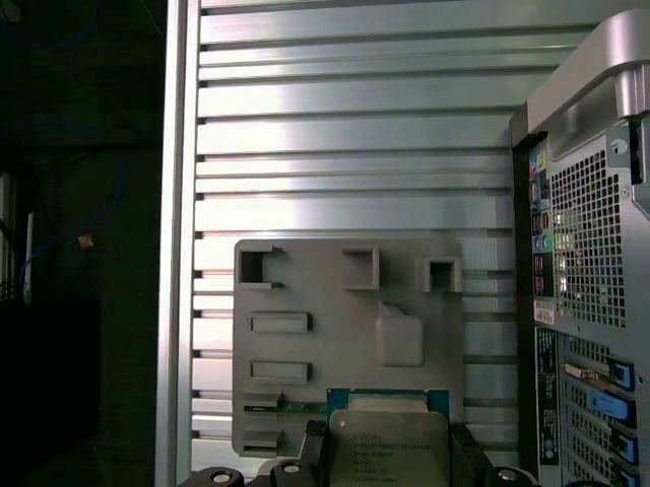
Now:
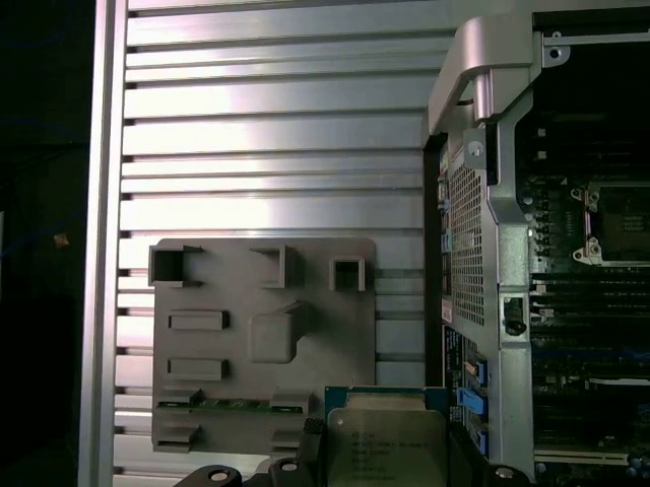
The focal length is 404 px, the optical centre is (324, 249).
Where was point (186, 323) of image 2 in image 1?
[269, 325]
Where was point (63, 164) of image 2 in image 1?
[88, 165]
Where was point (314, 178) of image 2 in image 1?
[396, 177]
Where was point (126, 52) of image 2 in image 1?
[199, 50]
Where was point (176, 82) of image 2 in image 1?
[250, 81]
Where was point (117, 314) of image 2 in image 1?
[193, 316]
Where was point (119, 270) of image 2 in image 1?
[194, 271]
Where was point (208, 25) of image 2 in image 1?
[283, 23]
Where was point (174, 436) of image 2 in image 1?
[260, 441]
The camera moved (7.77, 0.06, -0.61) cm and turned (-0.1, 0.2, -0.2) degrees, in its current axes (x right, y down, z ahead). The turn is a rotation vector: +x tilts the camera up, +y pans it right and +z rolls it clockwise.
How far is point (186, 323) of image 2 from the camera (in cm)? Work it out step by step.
Match in image 1: (269, 325)
Lens distortion: small
Without the rotation = (269, 325) rotated by (0.1, -0.2, 0.2) degrees = (267, 324)
Shift in x = 267 - 186 = 81 px
Pixels from centre = 267 - 324 = -57 px
Depth = (focal length × move right - pixels from centre × move ahead) / shift = (404 × 7.77 - (-57) × (-0.61)) / 81 = (3139.08 - 34.77) / 81 = 3104.31 / 81 = 38.3 cm
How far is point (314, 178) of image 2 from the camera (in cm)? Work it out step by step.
Match in image 1: (396, 177)
Lens distortion: small
Without the rotation = (396, 177) rotated by (0.1, -0.2, 0.2) degrees = (395, 177)
Shift in x = 395 - 314 = 81 px
Pixels from centre = 395 - 324 = 71 px
Depth = (focal length × move right - pixels from centre × move ahead) / shift = (404 × 7.77 - 71 × (-0.61)) / 81 = (3139.08 - (-43.31)) / 81 = 3182.39 / 81 = 39.3 cm
